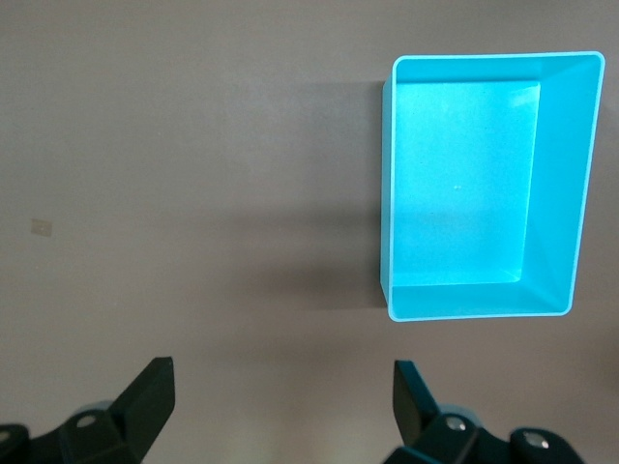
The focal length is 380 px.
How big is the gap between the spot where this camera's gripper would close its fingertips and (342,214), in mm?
401

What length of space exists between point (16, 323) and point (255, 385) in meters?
0.385

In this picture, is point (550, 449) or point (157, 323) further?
point (157, 323)

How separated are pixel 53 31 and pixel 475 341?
75.7 centimetres

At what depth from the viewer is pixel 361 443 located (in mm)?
637

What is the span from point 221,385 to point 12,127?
0.487 meters

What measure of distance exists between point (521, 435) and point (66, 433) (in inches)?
4.87

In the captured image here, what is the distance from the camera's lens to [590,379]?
24.27 inches

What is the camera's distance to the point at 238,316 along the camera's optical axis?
58.3 centimetres

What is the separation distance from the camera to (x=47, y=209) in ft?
1.777

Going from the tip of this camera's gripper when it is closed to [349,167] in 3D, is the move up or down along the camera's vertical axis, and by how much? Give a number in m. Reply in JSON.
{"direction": "up", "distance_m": 0.154}

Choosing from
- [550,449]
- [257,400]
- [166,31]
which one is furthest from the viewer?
[257,400]

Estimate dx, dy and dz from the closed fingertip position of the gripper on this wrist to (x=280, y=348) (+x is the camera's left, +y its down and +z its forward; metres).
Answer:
(0.038, 0.123, 0.432)

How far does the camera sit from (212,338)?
0.590 metres

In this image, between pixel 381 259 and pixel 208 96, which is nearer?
pixel 208 96

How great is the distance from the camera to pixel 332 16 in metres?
0.494

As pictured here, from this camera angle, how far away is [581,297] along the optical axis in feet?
1.917

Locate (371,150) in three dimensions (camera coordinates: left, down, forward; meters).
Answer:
(-0.085, -0.118, 0.532)

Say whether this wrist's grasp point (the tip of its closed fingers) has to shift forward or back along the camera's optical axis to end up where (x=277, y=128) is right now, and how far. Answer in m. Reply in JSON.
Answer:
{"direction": "forward", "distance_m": 0.360}

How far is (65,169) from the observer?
530mm

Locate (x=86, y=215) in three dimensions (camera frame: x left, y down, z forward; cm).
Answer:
(33.0, -2.7, 54.4)

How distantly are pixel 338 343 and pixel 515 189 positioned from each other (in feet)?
1.166

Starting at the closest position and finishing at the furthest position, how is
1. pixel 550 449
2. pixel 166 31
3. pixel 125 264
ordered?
1. pixel 550 449
2. pixel 166 31
3. pixel 125 264

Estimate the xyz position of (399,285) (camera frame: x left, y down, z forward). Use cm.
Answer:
(-13.5, 8.0, 57.5)

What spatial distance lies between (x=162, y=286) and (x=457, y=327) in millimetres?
465

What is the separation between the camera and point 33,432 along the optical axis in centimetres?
62.1

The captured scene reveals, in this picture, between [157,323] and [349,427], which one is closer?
[157,323]
